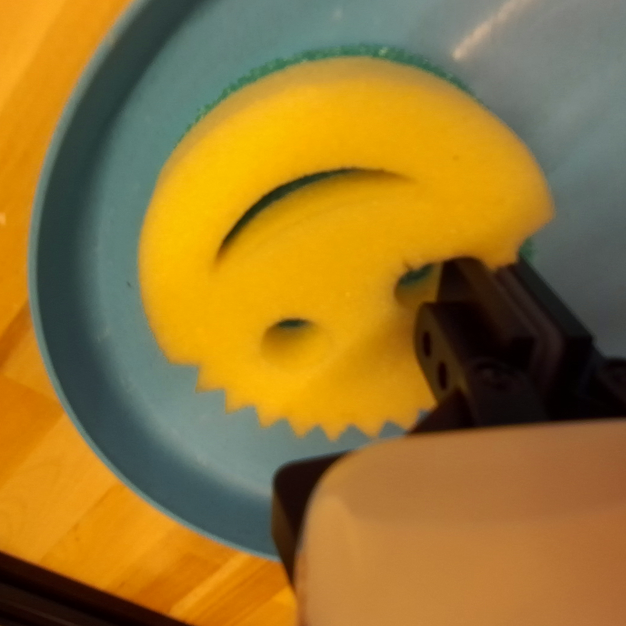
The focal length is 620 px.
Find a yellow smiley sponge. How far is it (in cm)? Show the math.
Pixel: (348, 177)
Edge pixels: (226, 399), (432, 73)
Size in the image = √((432 - 226)² + (399 - 73)²) = 386 px
True size ≈ 9.6 cm
Depth = focal length × true size / size in the image = 620 × 9.6 / 386 = 15.4 cm
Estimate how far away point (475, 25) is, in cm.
15.7
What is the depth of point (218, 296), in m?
0.152
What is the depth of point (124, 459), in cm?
21.4
